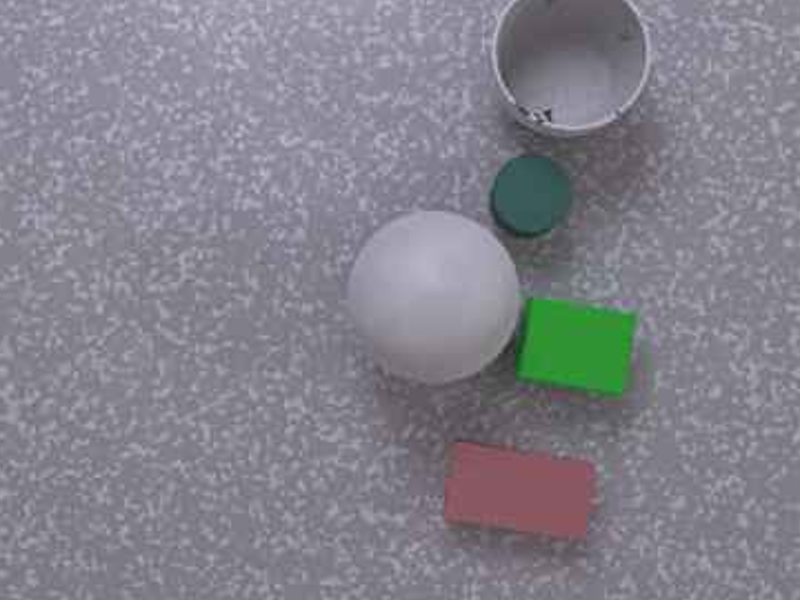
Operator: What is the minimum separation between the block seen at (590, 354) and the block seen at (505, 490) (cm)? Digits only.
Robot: 2.8
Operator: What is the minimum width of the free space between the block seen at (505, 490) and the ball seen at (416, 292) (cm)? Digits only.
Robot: 2.6
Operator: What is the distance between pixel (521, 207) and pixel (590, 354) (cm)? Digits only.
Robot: 6.3
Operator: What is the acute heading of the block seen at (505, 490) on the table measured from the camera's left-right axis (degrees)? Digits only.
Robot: 9
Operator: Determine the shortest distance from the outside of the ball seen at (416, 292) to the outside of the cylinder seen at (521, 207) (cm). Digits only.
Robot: 0.8
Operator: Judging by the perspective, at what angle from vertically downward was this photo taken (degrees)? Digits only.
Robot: 3
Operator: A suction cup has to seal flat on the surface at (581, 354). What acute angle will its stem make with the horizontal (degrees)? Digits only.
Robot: 90
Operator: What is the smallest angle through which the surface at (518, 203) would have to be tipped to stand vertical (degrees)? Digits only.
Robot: 90
